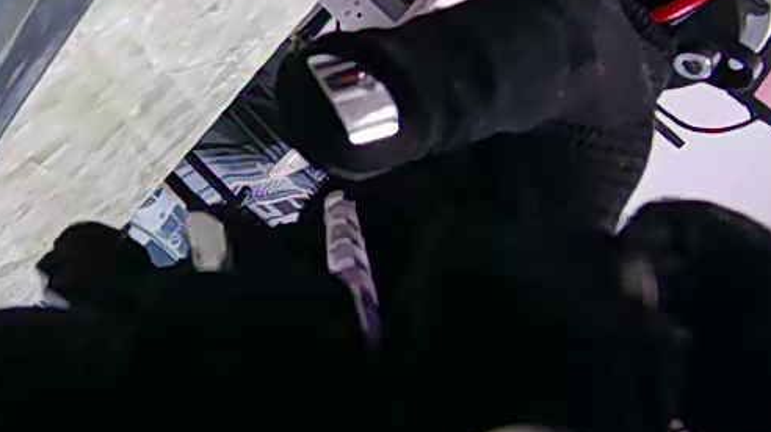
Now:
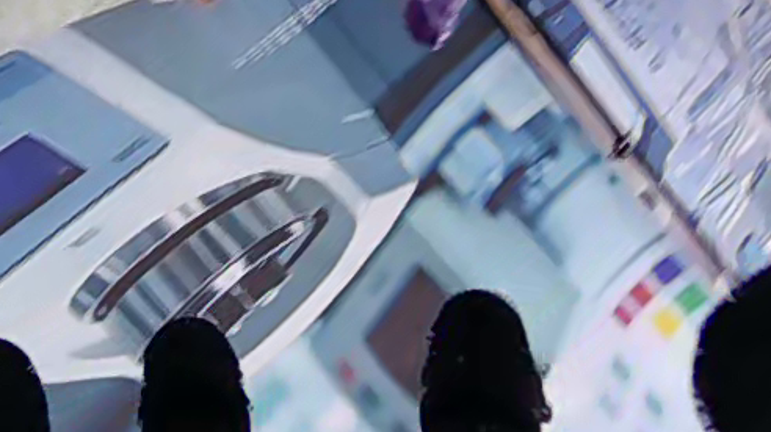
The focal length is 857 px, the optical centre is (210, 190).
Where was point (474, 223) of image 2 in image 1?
out of view
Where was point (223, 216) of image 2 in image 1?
out of view
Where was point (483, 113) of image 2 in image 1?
hidden
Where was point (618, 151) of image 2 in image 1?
out of view
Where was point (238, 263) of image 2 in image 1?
out of view
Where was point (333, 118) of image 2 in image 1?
out of view
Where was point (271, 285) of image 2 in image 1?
out of view
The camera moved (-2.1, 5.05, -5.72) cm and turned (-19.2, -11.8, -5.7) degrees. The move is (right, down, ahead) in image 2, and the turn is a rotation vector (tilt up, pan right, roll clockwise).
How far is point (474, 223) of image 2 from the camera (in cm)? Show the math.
Match in image 1: out of view, so can't triangulate
Estimated depth ~ 112.2 cm
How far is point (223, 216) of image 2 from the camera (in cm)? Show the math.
Match in image 1: out of view, so can't triangulate
Estimated depth ~ 87.0 cm
